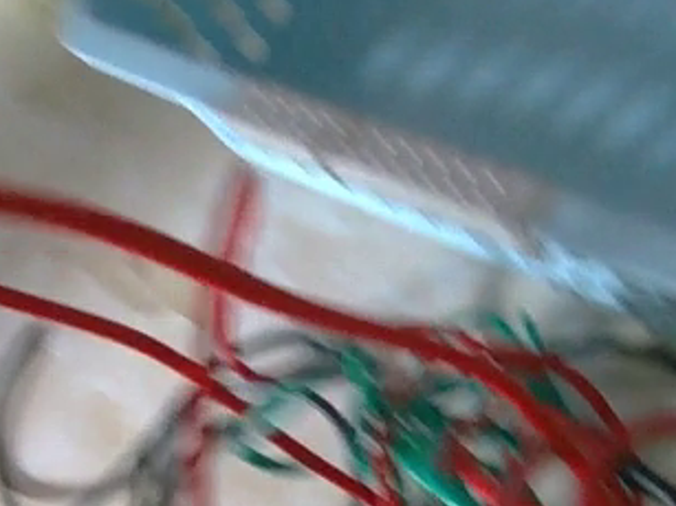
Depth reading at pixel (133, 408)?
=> 27.6 centimetres.
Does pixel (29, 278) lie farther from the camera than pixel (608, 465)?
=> Yes.
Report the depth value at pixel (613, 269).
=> 15.6 centimetres.
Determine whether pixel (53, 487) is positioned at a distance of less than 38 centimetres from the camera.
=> Yes.
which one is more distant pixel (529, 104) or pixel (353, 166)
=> Pixel (529, 104).
